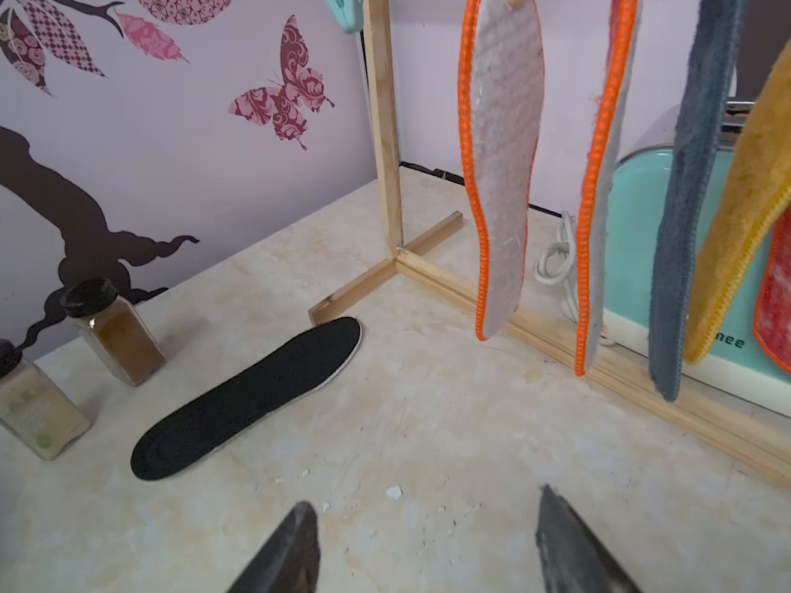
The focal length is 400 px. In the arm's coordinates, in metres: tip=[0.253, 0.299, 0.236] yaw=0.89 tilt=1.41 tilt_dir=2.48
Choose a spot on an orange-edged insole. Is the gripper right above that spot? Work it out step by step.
Orange-edged insole: at (501, 163)
Spot straight below the gripper: below the image
Gap right in the image ≈ 0.036 m
Gap up in the image ≈ 0.149 m
Image right, in the arm's axes = (cos(yaw), sin(yaw)) = (cos(0.89), sin(0.89)) = (0.629, 0.777)
Image up, in the arm's axes = (-sin(yaw), cos(yaw)) = (-0.777, 0.629)
Move = gap right × image right + gap up × image up = 0.036 × (0.629, 0.777) + 0.149 × (-0.777, 0.629) = (-0.093, 0.122) m
New position = tip + move = (0.253, 0.299) + (-0.093, 0.122) = (0.160, 0.421) m
Length of the move = √((-0.093)² + 0.122²) = 0.153 m
Lined up (within 0.02 m)? 0.153 ≥ 0.02, so no
